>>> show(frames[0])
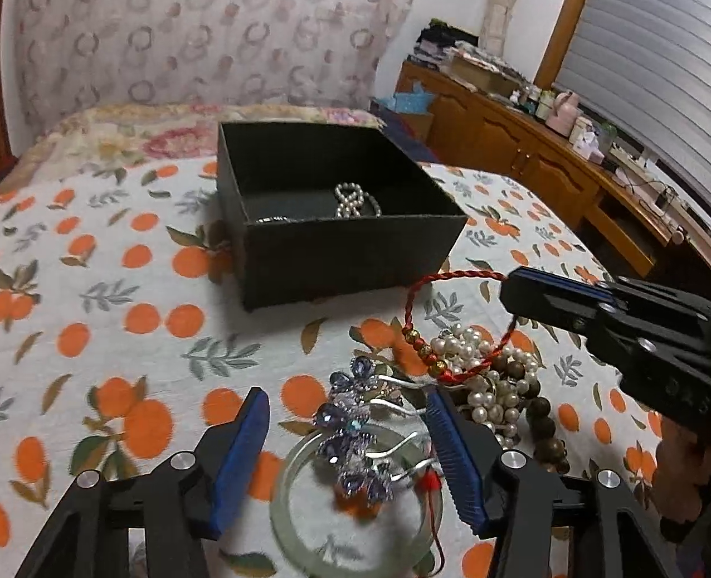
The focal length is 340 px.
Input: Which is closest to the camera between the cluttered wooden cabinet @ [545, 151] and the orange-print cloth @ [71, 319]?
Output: orange-print cloth
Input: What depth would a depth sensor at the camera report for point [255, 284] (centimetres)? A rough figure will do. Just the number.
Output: 16
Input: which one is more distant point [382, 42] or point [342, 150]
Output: point [382, 42]
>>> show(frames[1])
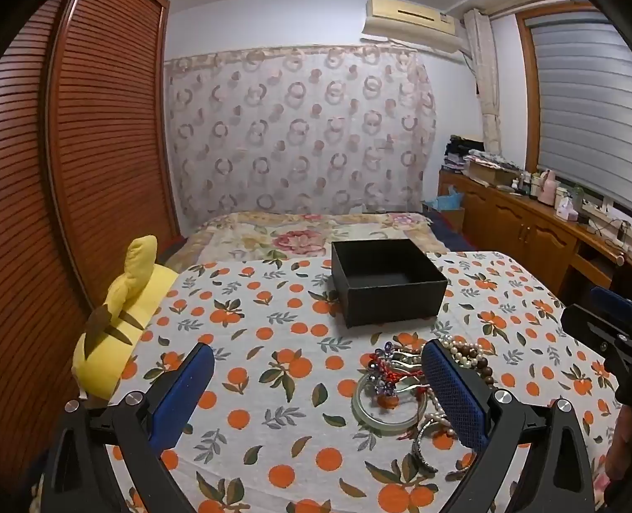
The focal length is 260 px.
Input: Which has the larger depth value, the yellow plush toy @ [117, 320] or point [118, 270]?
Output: point [118, 270]
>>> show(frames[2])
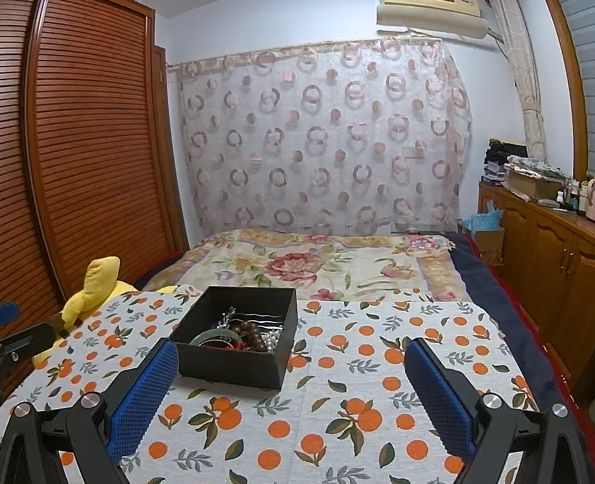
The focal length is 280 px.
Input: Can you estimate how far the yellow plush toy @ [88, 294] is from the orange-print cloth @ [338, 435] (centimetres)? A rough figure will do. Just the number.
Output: 66
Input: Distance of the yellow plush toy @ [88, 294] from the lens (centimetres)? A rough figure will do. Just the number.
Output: 55
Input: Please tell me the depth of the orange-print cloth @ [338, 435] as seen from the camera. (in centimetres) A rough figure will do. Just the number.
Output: 21
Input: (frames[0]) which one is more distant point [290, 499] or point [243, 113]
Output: point [243, 113]
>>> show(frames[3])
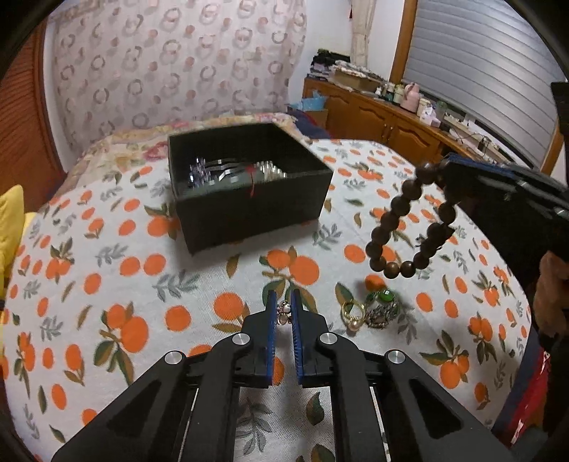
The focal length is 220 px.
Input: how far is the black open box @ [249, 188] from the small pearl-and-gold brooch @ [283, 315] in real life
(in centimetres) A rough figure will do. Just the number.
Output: 9
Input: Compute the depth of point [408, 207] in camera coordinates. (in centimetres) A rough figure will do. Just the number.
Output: 13
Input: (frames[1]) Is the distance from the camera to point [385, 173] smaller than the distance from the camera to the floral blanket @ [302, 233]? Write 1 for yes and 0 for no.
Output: 0
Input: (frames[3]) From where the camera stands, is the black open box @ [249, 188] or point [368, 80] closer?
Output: black open box @ [249, 188]
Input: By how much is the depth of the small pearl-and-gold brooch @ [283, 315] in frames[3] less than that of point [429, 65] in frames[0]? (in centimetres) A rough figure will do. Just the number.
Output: 167
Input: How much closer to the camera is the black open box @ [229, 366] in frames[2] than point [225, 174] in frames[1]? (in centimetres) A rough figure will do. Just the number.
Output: 175
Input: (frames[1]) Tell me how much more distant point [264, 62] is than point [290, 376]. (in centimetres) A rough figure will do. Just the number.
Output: 140
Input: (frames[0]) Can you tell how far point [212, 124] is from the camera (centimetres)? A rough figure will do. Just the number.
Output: 101
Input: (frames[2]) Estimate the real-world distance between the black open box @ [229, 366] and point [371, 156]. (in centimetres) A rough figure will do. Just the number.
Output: 199
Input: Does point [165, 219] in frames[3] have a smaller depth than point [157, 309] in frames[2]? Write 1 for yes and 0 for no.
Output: 1
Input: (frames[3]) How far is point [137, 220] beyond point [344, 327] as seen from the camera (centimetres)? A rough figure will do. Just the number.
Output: 4
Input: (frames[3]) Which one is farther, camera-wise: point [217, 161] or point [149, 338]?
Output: point [217, 161]
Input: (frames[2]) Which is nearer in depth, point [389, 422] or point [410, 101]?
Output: point [389, 422]
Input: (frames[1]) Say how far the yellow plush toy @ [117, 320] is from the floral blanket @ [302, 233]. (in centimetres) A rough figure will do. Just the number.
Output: 100
